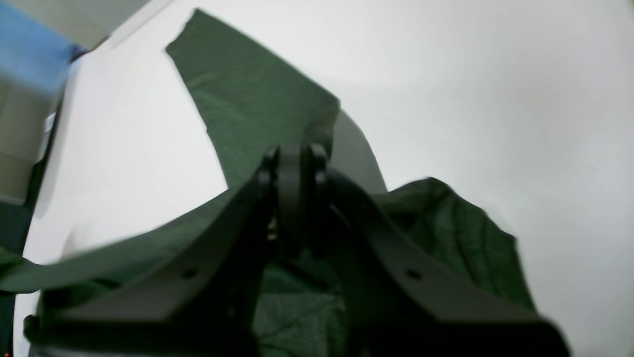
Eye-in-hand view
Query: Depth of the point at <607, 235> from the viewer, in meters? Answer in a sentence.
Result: The camera sees the point at <607, 235> at a depth of 0.182m.
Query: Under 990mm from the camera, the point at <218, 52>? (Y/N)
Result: Y.
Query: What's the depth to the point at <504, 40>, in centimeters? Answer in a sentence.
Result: The range from the camera to the point at <504, 40> is 25.0cm.
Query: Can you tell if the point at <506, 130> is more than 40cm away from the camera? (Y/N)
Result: N.
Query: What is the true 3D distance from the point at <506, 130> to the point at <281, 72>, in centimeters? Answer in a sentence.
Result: The actual distance between the point at <506, 130> and the point at <281, 72> is close to 27.1cm.
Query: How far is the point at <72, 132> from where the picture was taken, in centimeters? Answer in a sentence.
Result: The distance between the lens and the point at <72, 132> is 59.9cm.
